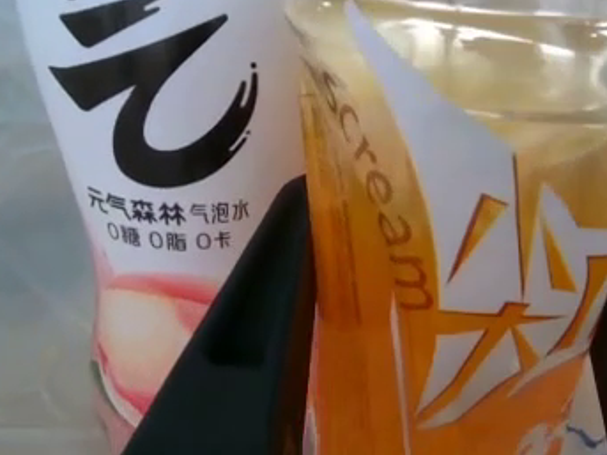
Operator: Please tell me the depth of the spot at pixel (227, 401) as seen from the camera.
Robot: Maybe 7.6 cm.
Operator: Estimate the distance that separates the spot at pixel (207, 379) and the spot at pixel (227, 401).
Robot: Approximately 0.5 cm.
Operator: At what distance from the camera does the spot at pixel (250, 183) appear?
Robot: Close to 11.4 cm.
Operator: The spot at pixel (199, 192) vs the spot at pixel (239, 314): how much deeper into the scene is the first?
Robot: It's 2.1 cm farther away.
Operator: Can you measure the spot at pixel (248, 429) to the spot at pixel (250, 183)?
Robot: About 5.4 cm, straight-line.
